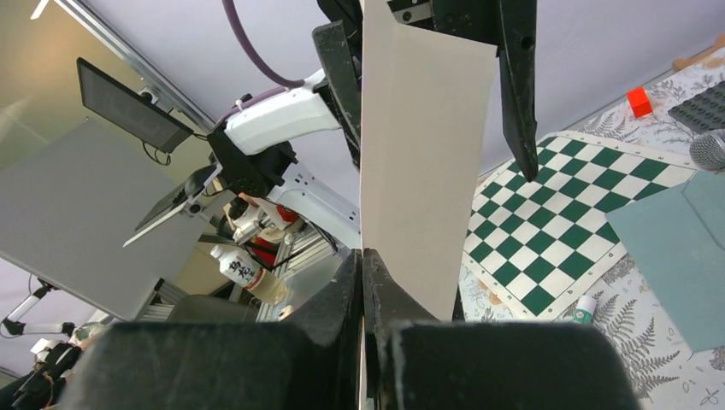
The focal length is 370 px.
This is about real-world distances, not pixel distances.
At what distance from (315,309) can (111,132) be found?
109.18 inches

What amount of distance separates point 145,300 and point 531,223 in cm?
217.5

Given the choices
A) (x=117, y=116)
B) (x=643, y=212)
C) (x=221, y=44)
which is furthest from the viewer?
(x=117, y=116)

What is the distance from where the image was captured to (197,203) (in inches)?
37.69

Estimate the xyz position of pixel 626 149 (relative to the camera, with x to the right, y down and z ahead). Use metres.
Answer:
(0.429, -0.099, 0.603)

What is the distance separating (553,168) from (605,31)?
0.281 m

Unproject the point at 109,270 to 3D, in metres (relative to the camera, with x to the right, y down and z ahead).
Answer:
(-1.400, 0.334, 2.000)

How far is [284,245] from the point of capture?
1.271 metres

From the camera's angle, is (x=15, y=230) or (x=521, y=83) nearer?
(x=521, y=83)

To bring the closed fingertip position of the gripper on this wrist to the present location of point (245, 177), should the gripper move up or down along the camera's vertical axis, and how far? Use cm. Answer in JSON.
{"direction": "up", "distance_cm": 6.5}

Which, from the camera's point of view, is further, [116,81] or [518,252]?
[116,81]

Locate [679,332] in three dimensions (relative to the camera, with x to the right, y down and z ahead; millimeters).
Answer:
(343, 135, 400)

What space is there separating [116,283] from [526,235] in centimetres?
217.3

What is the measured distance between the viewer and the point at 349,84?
0.784ft

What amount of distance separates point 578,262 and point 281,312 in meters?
0.680

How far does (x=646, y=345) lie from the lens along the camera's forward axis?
411mm

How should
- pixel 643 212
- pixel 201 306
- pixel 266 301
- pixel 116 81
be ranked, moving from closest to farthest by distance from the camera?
pixel 643 212
pixel 116 81
pixel 266 301
pixel 201 306

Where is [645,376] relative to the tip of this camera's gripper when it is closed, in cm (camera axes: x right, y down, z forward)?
(30.1, 16.2, 24.4)

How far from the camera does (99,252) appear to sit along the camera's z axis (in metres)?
1.992

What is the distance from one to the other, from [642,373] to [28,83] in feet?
8.014

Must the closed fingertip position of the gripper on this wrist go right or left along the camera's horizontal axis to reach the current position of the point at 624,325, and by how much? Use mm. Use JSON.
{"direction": "right", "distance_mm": 311}

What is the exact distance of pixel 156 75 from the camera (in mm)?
771

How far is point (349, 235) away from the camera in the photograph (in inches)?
23.89

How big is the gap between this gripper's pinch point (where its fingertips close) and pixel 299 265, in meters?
0.985

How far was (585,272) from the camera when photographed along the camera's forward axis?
51.2 cm

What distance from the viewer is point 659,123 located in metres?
0.593

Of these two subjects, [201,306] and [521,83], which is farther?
[201,306]
